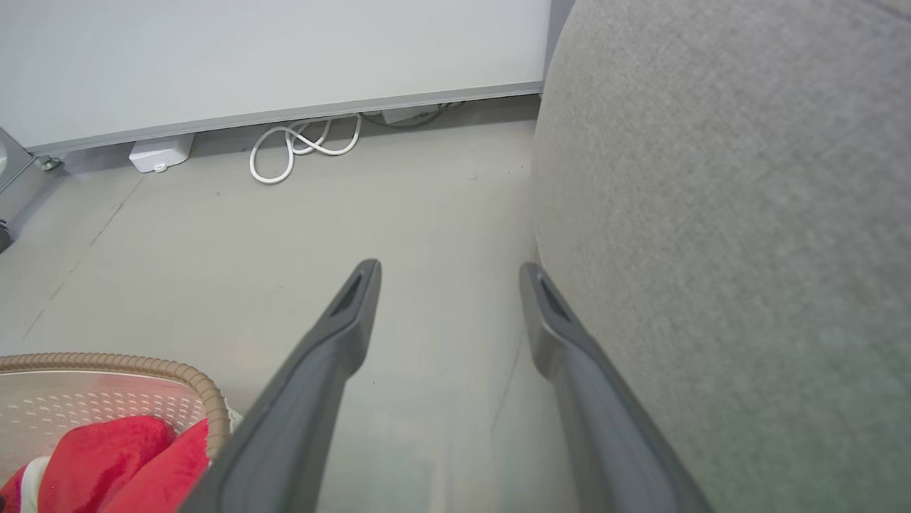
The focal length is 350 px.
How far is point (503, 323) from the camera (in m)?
0.39
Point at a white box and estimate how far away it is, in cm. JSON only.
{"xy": [161, 152], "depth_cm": 61.4}
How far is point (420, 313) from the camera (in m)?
0.41
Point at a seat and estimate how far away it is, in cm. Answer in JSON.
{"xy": [712, 214], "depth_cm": 10.0}
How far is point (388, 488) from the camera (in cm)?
30.6
